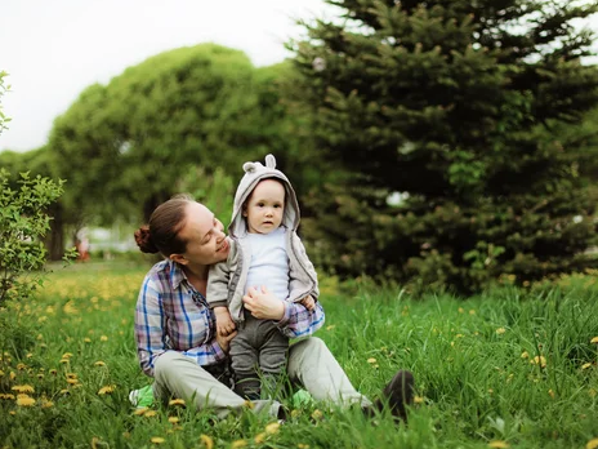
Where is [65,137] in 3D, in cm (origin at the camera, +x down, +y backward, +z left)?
(-276, -1990, 741)

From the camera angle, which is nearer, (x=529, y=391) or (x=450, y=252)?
(x=529, y=391)

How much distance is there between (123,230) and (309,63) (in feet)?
78.5

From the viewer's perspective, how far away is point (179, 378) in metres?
2.73

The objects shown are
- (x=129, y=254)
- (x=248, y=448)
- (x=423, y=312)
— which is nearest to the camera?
(x=248, y=448)

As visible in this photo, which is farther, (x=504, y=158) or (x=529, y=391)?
(x=504, y=158)

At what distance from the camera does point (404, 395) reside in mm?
2398

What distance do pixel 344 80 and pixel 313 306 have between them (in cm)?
404

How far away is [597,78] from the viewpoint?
19.6ft

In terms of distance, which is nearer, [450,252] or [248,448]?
[248,448]

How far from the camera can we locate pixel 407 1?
6.59 meters

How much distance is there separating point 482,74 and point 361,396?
13.8 feet

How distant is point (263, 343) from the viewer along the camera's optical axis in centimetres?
288

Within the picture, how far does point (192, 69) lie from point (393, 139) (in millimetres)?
13650

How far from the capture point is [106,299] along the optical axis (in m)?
7.96

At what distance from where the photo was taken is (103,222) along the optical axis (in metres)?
23.1

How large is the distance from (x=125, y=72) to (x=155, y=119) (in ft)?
8.20

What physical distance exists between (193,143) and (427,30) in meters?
13.0

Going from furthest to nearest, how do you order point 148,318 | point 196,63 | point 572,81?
point 196,63 > point 572,81 > point 148,318

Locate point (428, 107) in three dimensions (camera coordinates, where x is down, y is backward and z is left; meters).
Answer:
(-1.09, -5.71, -1.21)

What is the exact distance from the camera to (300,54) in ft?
21.3

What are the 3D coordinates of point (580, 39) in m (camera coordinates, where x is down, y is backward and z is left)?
(-1.88, -6.13, -2.85)

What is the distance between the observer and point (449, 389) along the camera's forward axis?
2817 millimetres
